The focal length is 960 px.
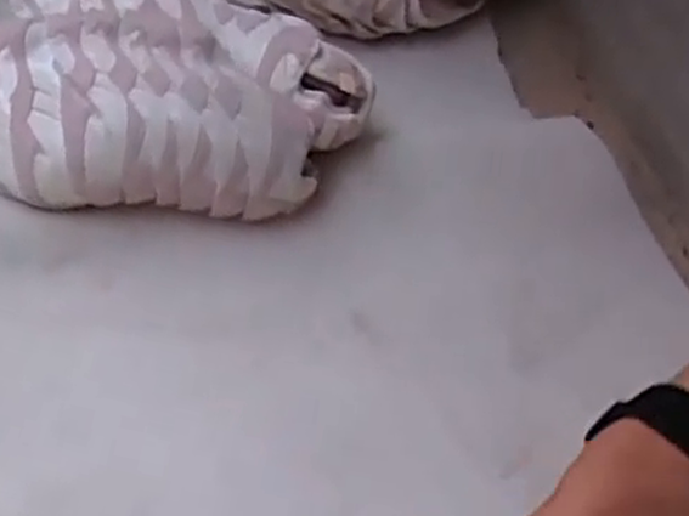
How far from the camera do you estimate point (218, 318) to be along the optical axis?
0.932 meters

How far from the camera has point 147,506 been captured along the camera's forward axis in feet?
2.707

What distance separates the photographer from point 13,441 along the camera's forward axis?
837 millimetres

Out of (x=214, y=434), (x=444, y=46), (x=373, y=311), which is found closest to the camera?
(x=214, y=434)

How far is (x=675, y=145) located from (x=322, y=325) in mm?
444

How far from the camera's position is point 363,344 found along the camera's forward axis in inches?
37.17

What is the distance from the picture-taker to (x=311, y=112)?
97.1 cm

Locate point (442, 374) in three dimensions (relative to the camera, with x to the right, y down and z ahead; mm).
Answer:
(94, 110, 941)

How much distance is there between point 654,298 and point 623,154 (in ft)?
0.731

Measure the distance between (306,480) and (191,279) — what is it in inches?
8.82

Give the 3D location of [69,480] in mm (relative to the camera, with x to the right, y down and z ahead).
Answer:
(-232, 186, 826)

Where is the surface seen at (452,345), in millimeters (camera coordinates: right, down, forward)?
(105, 84, 960)

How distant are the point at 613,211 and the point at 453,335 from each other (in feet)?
0.761

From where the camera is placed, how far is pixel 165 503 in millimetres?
828

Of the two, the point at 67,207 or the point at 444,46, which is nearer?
the point at 67,207

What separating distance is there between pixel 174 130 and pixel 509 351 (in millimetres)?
392

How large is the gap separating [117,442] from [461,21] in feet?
2.397

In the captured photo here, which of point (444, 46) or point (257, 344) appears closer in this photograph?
point (257, 344)

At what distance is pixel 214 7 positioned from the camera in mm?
1035

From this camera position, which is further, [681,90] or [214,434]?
[681,90]

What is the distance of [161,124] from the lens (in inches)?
34.43

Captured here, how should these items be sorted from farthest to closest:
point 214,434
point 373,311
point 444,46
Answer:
point 444,46 → point 373,311 → point 214,434

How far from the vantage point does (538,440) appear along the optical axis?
2.963 ft
